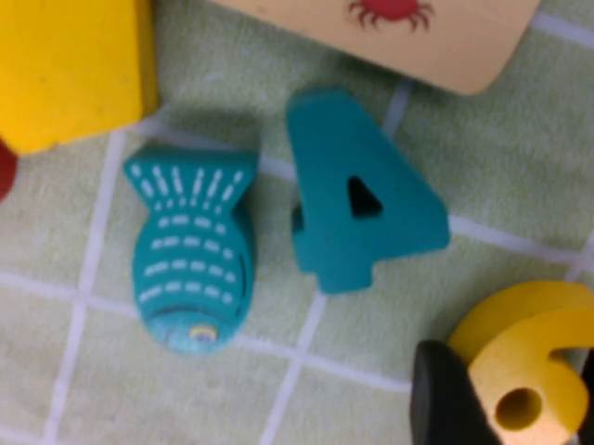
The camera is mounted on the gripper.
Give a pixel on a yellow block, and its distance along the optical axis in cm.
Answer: column 70, row 66, 10.2 cm
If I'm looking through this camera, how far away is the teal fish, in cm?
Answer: 11.7
